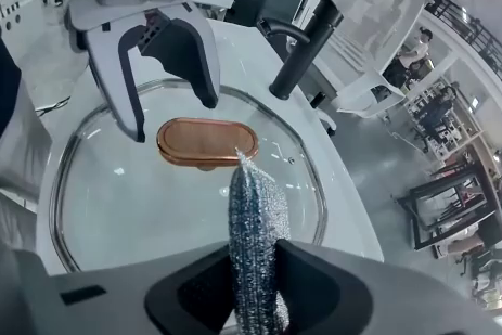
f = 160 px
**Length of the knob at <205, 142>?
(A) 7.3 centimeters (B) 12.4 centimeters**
(A)

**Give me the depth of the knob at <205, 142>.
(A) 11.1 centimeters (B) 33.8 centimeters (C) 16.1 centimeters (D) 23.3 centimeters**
(A)

